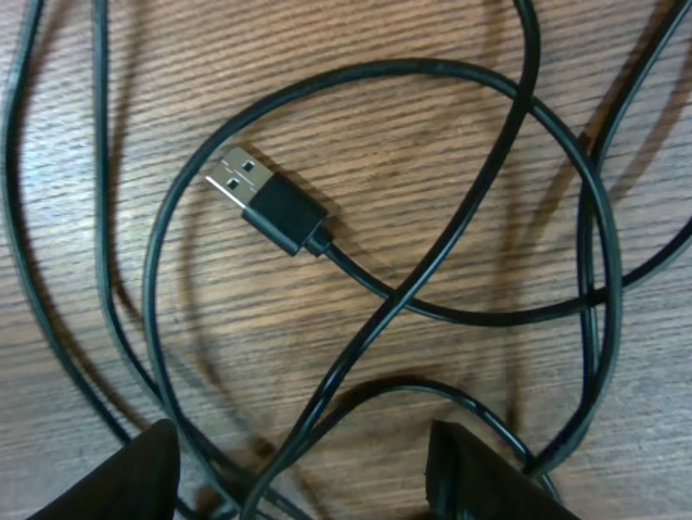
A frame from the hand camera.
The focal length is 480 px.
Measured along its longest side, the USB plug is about 0.036 metres.
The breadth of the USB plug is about 0.015 metres.
